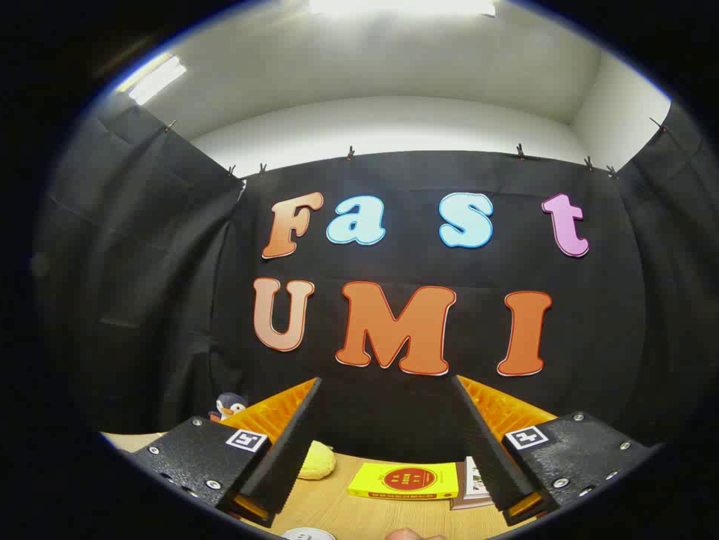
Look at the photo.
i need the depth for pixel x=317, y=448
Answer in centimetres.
Approximately 48.3 centimetres.
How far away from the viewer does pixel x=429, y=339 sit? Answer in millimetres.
Approximately 663 millimetres.
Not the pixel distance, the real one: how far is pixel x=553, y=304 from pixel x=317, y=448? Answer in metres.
Approximately 0.821 metres.
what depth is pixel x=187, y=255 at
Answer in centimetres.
Approximately 93.6 centimetres.
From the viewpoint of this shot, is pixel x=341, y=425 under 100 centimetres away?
Yes.
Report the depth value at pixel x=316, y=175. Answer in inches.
Approximately 41.3 inches.
